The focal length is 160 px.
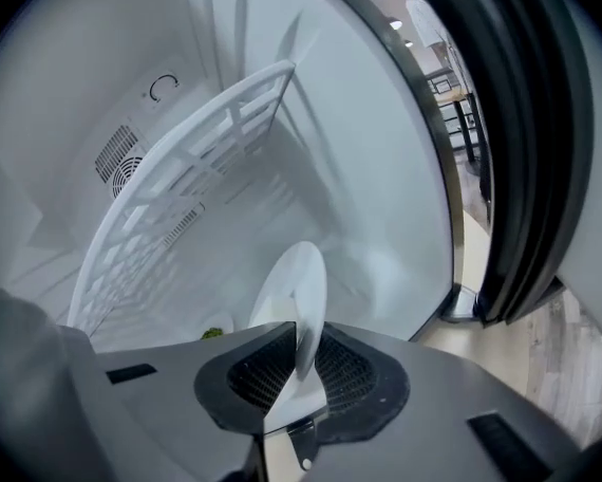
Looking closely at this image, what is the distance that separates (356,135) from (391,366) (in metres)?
0.105

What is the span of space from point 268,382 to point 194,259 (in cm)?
21.5

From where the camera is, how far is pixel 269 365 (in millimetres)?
71

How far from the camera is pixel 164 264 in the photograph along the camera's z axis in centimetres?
20.4

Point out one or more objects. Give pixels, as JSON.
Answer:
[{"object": "white grid shelf", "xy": [175, 181]}, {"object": "round white plate", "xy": [293, 291]}]

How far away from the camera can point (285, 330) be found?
0.286 ft

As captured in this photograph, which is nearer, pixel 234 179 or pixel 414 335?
pixel 414 335

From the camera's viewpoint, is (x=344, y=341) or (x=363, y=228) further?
(x=363, y=228)

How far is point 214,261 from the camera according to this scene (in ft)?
0.753

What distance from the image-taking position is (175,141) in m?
0.051

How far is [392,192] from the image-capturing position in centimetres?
7.7

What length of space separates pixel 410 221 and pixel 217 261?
248 mm

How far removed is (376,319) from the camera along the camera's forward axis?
11.2 centimetres

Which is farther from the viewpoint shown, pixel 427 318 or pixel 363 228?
pixel 363 228

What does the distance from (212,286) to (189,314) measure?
0.077 metres

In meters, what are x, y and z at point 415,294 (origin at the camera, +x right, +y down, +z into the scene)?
(0.088, 0.041, 0.103)

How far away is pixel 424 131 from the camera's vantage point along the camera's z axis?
0.139 feet

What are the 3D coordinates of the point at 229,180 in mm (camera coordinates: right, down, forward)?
(-97, -84, 201)
